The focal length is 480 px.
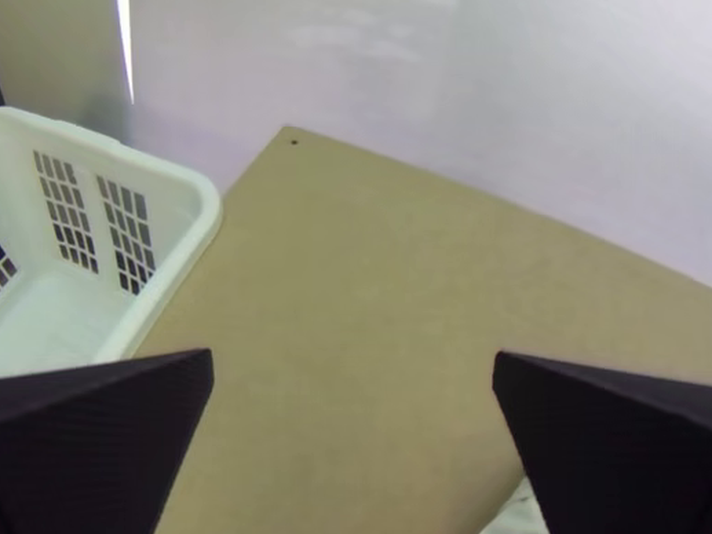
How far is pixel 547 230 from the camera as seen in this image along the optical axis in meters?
0.465

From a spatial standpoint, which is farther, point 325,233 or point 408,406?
point 325,233

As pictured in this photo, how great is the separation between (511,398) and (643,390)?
1.59 inches

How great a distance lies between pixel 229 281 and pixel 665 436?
35.7cm

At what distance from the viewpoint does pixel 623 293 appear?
0.426 metres

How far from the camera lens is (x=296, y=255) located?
403 mm

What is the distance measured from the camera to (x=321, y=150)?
494 mm

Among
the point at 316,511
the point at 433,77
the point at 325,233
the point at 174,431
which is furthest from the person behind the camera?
the point at 433,77

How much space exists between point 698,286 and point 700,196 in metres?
0.128

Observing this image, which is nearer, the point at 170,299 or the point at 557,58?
the point at 170,299

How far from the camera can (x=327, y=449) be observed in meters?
0.306

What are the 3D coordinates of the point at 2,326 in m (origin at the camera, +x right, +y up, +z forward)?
(-0.515, -0.095, 0.550)

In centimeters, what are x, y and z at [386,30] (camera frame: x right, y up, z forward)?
(3.6, 27.7, 50.9)

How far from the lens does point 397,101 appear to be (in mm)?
575

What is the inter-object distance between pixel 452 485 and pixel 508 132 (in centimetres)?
42.1

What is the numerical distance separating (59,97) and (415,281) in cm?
88.4

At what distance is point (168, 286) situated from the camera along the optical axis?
0.355 metres

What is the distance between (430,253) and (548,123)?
0.247 m

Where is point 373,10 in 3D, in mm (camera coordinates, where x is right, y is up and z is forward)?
(21, 297, 494)

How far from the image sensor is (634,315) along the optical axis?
411 millimetres

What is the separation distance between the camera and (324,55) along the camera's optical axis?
0.560 m

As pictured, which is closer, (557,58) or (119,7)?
(557,58)

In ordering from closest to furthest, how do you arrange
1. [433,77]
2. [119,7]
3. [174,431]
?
[174,431], [433,77], [119,7]
